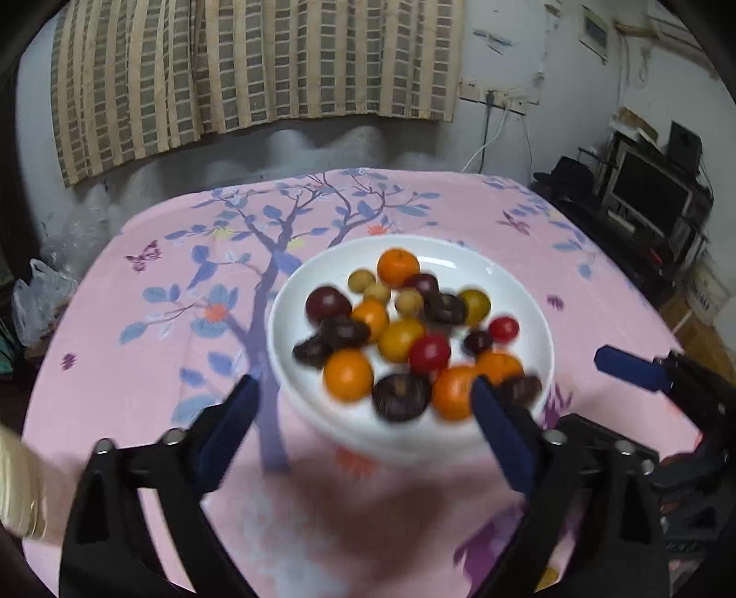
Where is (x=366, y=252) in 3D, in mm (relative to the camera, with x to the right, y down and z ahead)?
(3, -57, 317)

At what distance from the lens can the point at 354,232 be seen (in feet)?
1.21

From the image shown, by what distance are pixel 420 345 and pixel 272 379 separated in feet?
0.40

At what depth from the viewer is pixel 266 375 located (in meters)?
0.22

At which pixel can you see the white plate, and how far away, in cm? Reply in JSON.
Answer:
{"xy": [417, 445], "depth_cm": 18.0}

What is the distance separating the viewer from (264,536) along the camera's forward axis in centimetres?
13.1

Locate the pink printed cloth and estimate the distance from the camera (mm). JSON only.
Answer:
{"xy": [152, 359], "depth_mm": 217}

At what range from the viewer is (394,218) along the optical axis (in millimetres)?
402

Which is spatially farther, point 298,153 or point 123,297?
point 298,153

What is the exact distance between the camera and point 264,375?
220 millimetres

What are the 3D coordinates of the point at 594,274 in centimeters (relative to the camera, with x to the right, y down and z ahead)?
(35.7, -4.4, 33.1)

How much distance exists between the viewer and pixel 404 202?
453 millimetres

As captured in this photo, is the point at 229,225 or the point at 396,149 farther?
the point at 396,149

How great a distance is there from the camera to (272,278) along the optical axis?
1.004 feet

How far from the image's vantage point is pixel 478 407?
96 millimetres

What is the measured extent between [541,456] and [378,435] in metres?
0.14

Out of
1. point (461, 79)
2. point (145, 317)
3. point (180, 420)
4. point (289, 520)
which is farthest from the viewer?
point (461, 79)

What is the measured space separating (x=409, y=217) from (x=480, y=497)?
1.222 feet

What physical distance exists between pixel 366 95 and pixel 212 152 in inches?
21.09
